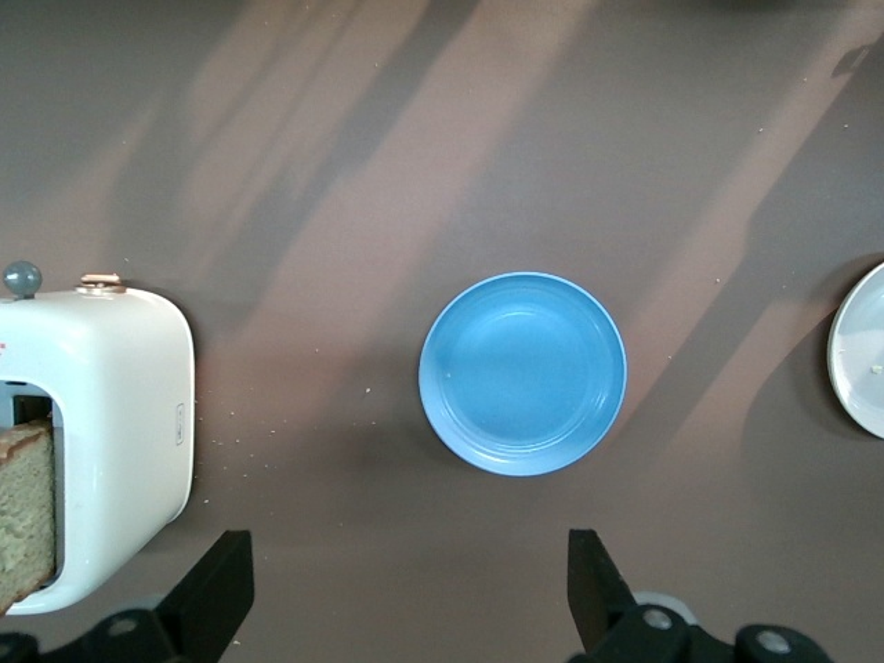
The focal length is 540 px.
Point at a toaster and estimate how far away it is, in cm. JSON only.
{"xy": [97, 355], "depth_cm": 36.3}
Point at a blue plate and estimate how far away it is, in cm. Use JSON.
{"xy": [522, 358], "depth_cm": 52.9}
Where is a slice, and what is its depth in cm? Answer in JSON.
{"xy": [25, 445], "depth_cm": 34.5}
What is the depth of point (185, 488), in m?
0.508
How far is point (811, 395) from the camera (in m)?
0.553
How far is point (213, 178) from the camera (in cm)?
49.7
